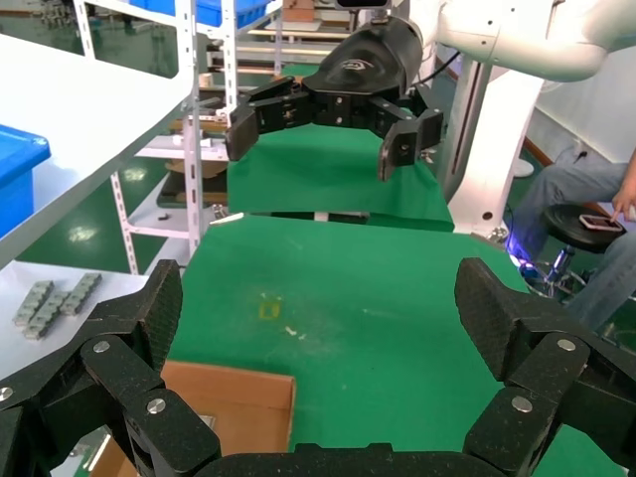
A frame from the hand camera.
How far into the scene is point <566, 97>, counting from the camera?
About 3.334 m
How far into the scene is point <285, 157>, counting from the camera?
About 1.387 m
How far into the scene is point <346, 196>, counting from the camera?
About 1.458 m
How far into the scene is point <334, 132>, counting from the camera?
About 1.465 m
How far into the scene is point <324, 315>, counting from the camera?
About 0.678 m
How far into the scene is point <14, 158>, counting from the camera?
About 0.308 m
